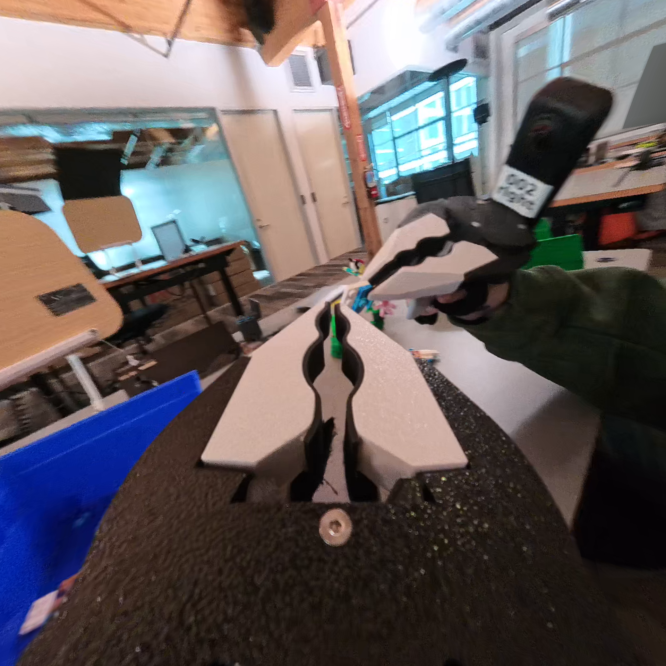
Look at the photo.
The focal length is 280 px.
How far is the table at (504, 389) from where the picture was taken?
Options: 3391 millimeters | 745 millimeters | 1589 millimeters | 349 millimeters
349 millimeters
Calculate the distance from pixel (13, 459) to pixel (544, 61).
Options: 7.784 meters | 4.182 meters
7.784 meters
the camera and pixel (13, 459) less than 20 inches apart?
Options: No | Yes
Yes
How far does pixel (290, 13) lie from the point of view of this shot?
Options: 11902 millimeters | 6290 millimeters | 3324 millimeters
3324 millimeters
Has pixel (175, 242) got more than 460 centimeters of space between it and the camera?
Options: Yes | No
No
